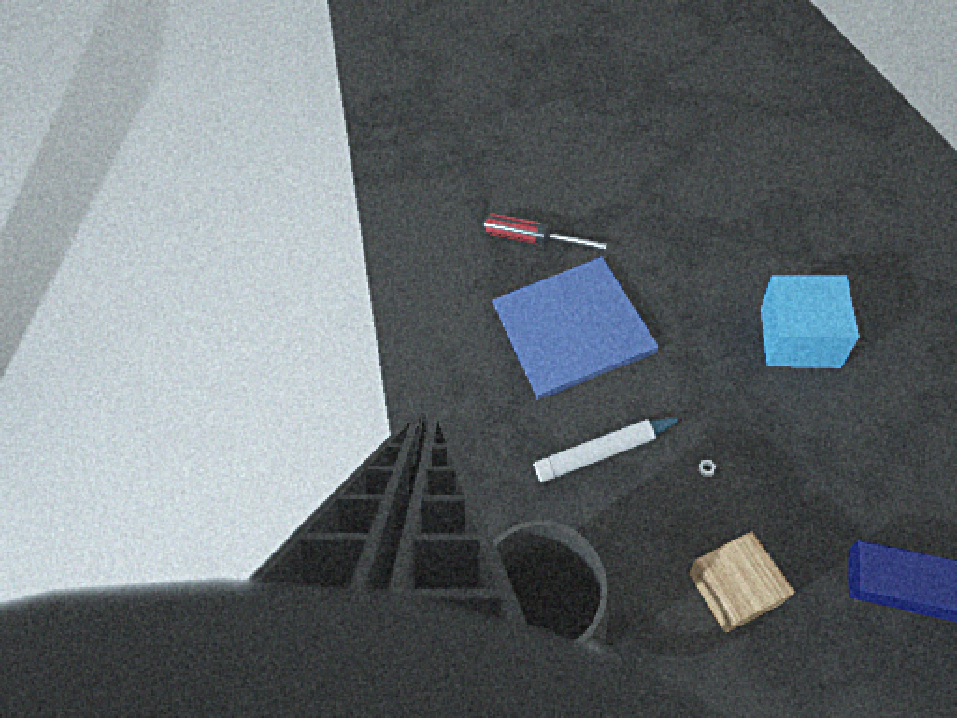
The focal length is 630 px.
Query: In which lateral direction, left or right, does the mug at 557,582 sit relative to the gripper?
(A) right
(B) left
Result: A
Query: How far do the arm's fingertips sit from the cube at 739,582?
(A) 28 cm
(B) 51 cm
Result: A
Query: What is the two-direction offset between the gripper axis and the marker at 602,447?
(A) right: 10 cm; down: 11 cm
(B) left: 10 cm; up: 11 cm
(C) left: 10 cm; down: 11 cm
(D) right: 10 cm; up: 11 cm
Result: A
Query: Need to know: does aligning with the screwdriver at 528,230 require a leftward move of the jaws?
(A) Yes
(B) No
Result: B
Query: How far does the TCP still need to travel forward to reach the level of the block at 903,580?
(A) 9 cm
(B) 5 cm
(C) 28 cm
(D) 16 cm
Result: D
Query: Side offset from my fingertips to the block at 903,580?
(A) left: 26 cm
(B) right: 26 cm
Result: B
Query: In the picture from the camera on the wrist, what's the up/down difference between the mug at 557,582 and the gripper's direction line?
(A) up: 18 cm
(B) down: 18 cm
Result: B
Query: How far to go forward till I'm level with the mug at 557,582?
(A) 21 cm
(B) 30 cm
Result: A
